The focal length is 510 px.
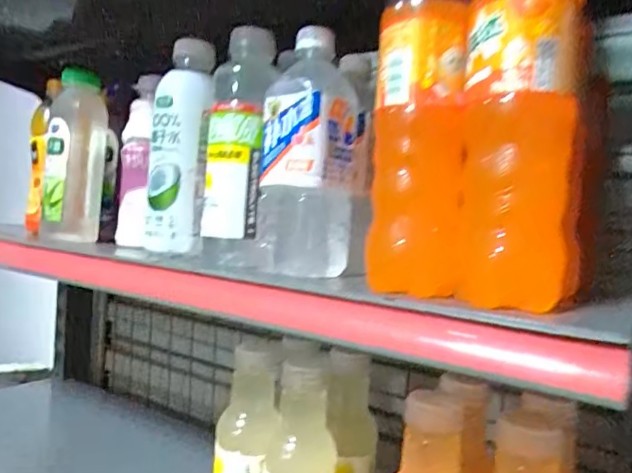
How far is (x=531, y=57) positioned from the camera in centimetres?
27.7

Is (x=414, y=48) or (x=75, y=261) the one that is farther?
(x=75, y=261)

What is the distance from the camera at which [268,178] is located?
39.9 cm

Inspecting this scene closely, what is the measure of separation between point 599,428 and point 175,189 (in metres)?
0.433

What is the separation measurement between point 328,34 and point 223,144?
0.122 metres

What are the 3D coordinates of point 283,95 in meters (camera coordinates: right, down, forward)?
(-0.025, -0.109, 0.397)

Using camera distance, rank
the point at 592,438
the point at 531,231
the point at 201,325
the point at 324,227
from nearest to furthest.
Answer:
the point at 531,231
the point at 324,227
the point at 592,438
the point at 201,325

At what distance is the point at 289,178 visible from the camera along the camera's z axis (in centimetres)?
39.0

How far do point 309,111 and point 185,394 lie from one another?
26.21 inches

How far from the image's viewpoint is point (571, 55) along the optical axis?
28.6 cm

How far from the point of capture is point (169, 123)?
0.484 meters

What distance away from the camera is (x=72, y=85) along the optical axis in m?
0.614

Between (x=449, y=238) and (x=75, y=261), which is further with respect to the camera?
(x=75, y=261)

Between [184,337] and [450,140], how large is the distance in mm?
689

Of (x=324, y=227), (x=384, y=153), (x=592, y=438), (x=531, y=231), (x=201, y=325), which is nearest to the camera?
(x=531, y=231)

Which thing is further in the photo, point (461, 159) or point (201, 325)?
point (201, 325)

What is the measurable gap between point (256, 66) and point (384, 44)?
144 mm

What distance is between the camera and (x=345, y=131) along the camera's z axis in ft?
1.333

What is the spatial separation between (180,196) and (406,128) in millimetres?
255

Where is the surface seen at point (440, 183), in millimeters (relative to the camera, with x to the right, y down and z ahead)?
(77, -32, 316)

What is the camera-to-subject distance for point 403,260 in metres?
0.336

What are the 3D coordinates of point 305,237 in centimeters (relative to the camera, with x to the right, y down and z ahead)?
(-0.8, 0.1, 39.6)

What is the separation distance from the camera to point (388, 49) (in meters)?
0.333
